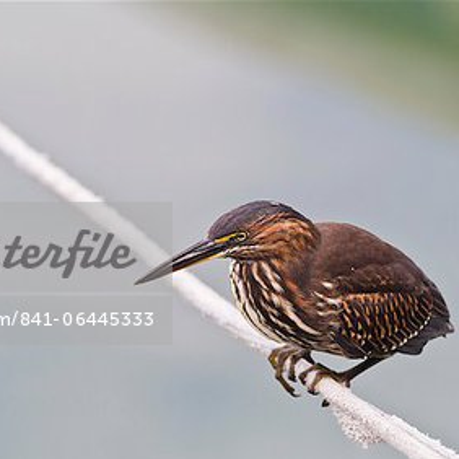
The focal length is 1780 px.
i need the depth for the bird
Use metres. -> The bird sits about 1.38 meters away.
